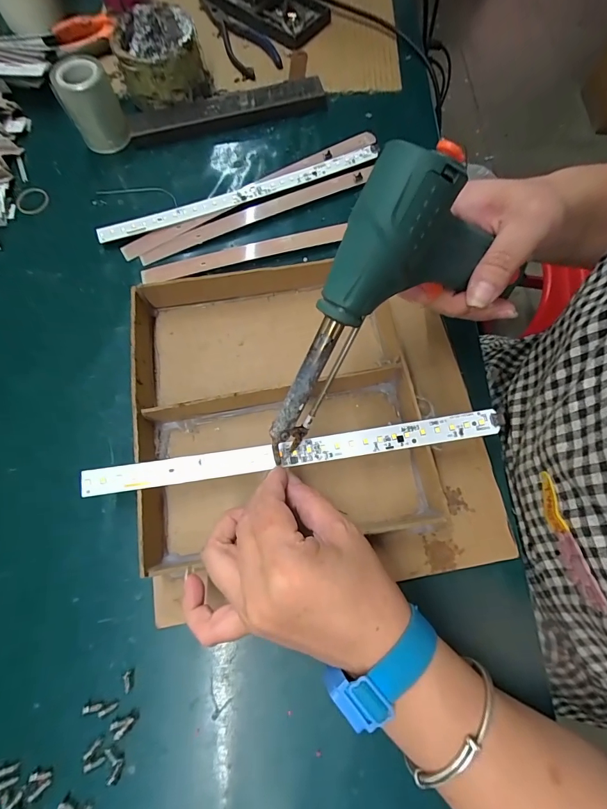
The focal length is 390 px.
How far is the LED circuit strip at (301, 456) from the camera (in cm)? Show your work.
Edge pixels: (80, 485), (497, 422)
True span: about 29.2 cm
Apparent span = sqrt((497 - 80)^2 + (485 - 422)^2) = 422 px
Distance = focal length * true span / apparent span = 390 * 29.2 / 422 = 27.0 cm
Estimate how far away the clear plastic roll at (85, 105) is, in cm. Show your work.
Edge pixels: (67, 57), (116, 153)
True span: about 10.7 cm
Apparent span = sqrt((116 - 67)^2 + (153 - 57)^2) = 108 px
Distance = focal length * true span / apparent span = 390 * 10.7 / 108 = 38.6 cm
